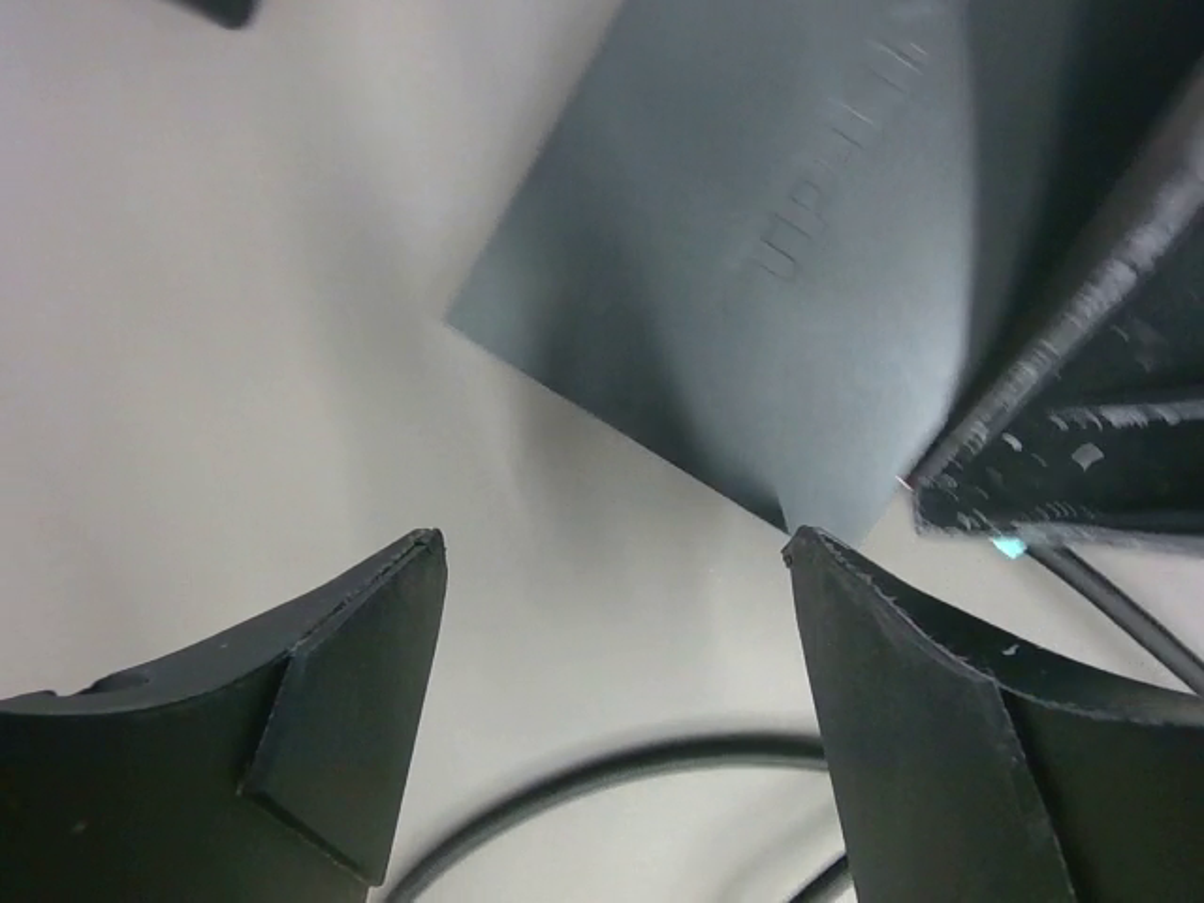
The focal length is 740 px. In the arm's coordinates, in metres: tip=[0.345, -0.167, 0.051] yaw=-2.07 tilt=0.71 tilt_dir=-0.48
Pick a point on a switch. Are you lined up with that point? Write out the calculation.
Switch: at (753, 247)
Where the gripper would land if lowered straight down: (620, 506)
Offset right in the picture ≈ 0.027 m
Offset up in the picture ≈ 0.060 m
Picture right, in the arm's axes = (cos(yaw), sin(yaw)) = (cos(-2.07), sin(-2.07)) = (-0.479, -0.878)
Picture up, in the arm's axes = (-sin(yaw), cos(yaw)) = (0.878, -0.479)
Move = offset right × picture right + offset up × picture up = 0.027 × (-0.479, -0.878) + 0.060 × (0.878, -0.479) = (0.040, -0.052) m
Goal = tip + move = (0.345, -0.167) + (0.040, -0.052) = (0.385, -0.219) m
Length of the move = √(0.040² + (-0.052)²) = 0.066 m
Lined up (within 0.02 m)? 0.066 ≥ 0.02, so no
